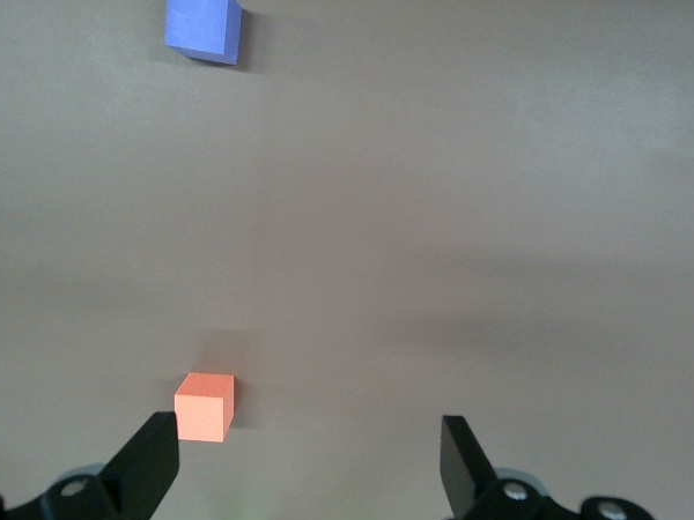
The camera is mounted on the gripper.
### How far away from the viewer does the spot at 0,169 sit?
526 millimetres.

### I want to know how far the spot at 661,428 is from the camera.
643 millimetres.

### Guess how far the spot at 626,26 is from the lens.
508 millimetres.

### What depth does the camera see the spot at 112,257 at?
558 millimetres.

